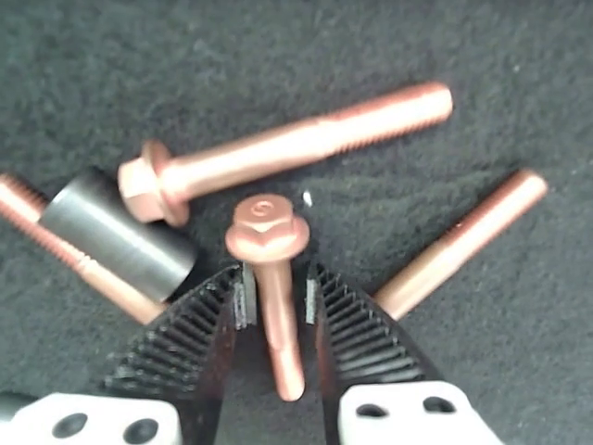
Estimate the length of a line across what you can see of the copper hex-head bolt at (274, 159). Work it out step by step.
Real span: about 7.0 cm
Edges: (121, 192), (408, 132)
Apparent span = sqrt((408 - 121)^2 + (192 - 132)^2) = 293 px
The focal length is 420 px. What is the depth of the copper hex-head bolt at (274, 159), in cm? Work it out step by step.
Distance from the camera = focal length * real span / apparent span = 420 * 7.0 / 293 = 10.0 cm
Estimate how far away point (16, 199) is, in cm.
10.4
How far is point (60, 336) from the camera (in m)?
0.132
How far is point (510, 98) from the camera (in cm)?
10.0
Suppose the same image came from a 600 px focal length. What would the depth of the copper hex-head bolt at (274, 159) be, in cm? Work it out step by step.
Distance from the camera = focal length * real span / apparent span = 600 * 7.0 / 293 = 14.3 cm
